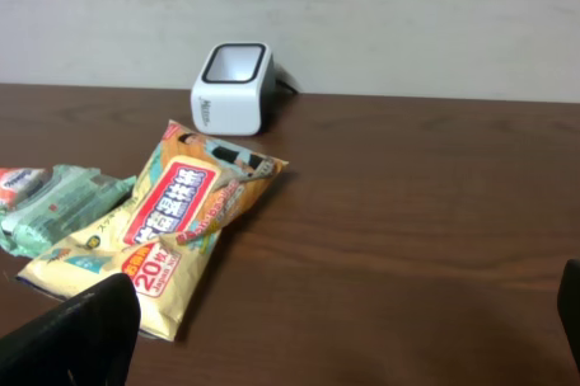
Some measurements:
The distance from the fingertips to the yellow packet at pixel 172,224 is 10.0 inches.
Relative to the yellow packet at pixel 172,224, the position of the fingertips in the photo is lower.
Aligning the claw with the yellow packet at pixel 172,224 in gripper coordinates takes 5.1 inches left and 4.2 inches down.
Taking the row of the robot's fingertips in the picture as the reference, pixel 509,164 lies above it.
